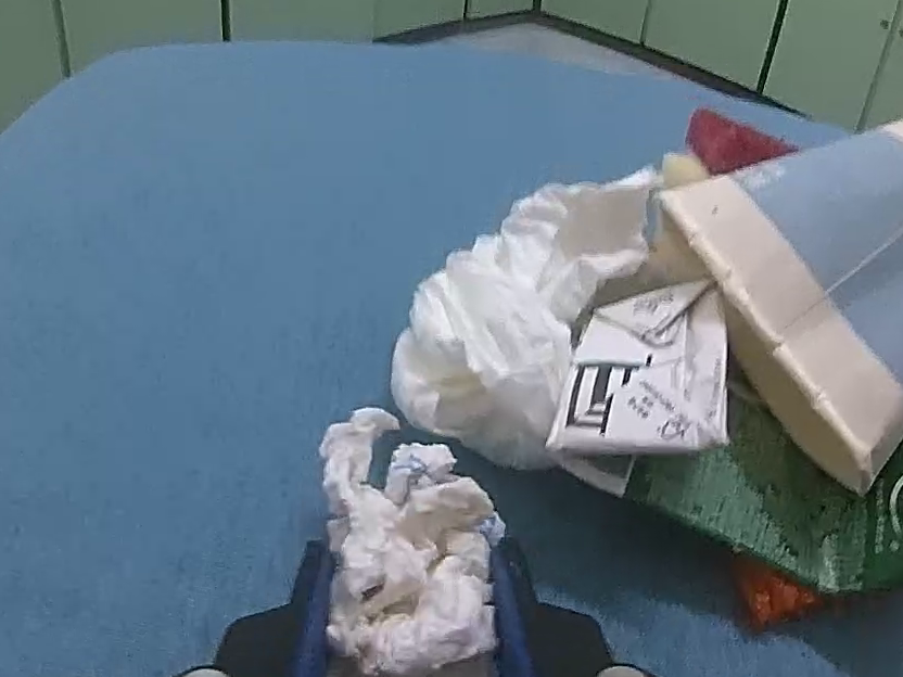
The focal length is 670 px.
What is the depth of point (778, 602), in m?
0.127
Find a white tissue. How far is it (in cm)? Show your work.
Position in the image: (412, 605)
Edges: (333, 580), (489, 578)
Span in pixels = sqrt((489 - 333)^2 + (580 - 578)^2) = 156 px
Real span ≈ 2.7 cm
Depth = focal length * real span / span in pixels = 670 * 2.7 / 156 = 11.6 cm
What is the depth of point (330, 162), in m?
0.264
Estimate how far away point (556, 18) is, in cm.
219.6
